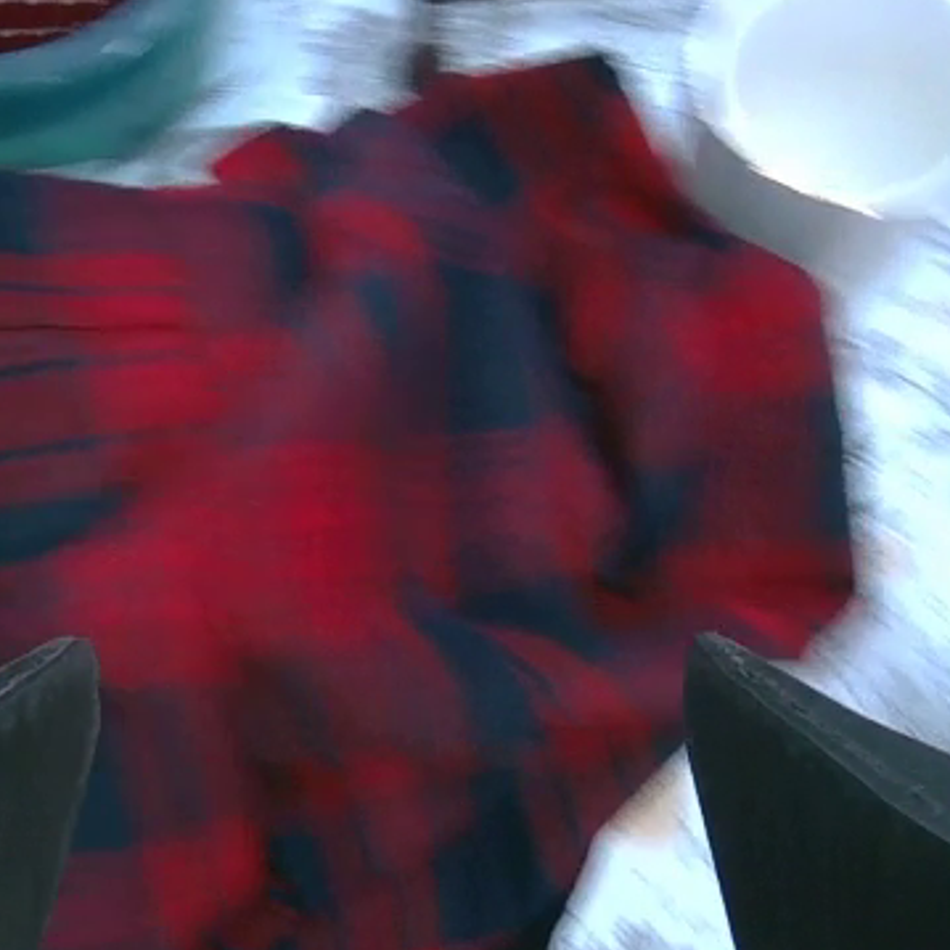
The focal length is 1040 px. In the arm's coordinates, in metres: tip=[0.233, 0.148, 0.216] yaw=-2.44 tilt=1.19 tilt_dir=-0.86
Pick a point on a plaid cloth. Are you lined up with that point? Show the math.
Plaid cloth: pixel (318, 578)
Spot straight below the gripper: (412, 760)
Gap right in the picture ≈ -0.024 m
Gap up in the picture ≈ 0.046 m
Picture right, in the arm's axes = (cos(yaw), sin(yaw)) = (cos(-2.44), sin(-2.44)) = (-0.764, -0.645)
Picture up, in the arm's axes = (-sin(yaw), cos(yaw)) = (0.645, -0.764)
Move = gap right × picture right + gap up × picture up = -0.024 × (-0.764, -0.645) + 0.046 × (0.645, -0.764) = (0.048, -0.020) m
Target = tip + move = (0.233, 0.148) + (0.048, -0.020) = (0.281, 0.128) m
Length of the move = √(0.048² + (-0.020)²) = 0.052 m
Lined up (within 0.02 m)? 0.052 ≥ 0.02, so no
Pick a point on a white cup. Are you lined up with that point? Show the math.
White cup: pixel (853, 75)
Spot straight below the gripper: (412, 760)
Gap right in the picture ≈ 0.126 m
Gap up in the picture ≈ 0.185 m
Picture right, in the arm's axes = (cos(yaw), sin(yaw)) = (cos(-2.44), sin(-2.44)) = (-0.764, -0.645)
Picture up, in the arm's axes = (-sin(yaw), cos(yaw)) = (0.645, -0.764)
Move = gap right × picture right + gap up × picture up = 0.126 × (-0.764, -0.645) + 0.185 × (0.645, -0.764) = (0.023, -0.223) m
Target = tip + move = (0.233, 0.148) + (0.023, -0.223) = (0.256, -0.075) m
Length of the move = √(0.023² + (-0.223)²) = 0.224 m
Lined up (within 0.02 m)? 0.224 ≥ 0.02, so no
